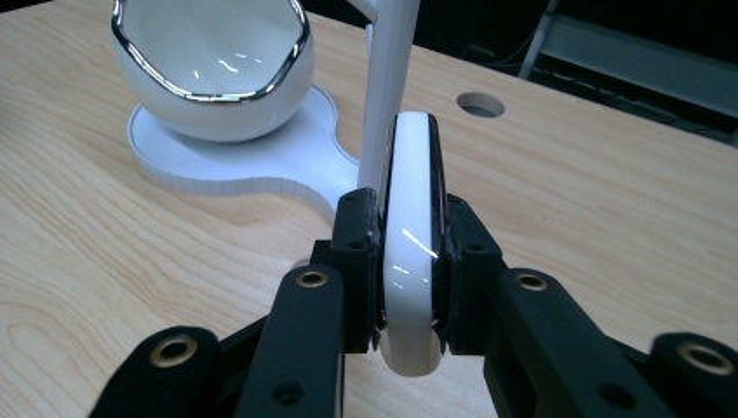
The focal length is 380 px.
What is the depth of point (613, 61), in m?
1.33
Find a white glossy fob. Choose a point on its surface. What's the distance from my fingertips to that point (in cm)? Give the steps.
Where the fingertips would meet: at (397, 237), depth ≈ 11.2 cm
White glossy fob: at (413, 190), depth ≈ 9.1 cm
Ahead = object depth − fingertip depth = 9.1 − 11.2 = -2.1 cm
Right of the fingertips ≈ 0.2 cm
Down from the fingertips ≈ -1.3 cm
Total distance = √(ahead² + right² + down²) = √((-2.1)² + 0.2² + (-1.3)²) = 2.5 cm
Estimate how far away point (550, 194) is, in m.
0.30
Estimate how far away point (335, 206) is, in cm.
25.3
